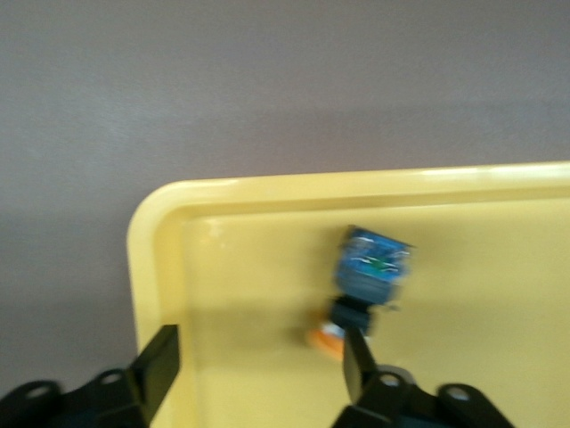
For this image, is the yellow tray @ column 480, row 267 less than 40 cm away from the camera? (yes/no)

yes

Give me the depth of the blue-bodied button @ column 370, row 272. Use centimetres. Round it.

approximately 20 cm

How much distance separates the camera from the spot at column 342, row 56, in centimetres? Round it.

approximately 22 cm

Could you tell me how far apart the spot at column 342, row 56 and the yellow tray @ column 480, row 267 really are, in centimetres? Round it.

approximately 17 cm

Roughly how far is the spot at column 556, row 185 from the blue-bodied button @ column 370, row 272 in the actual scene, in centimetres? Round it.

approximately 13 cm

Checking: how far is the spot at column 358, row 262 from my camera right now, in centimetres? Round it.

approximately 20 cm

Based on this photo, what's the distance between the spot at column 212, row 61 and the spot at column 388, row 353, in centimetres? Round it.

approximately 22 cm

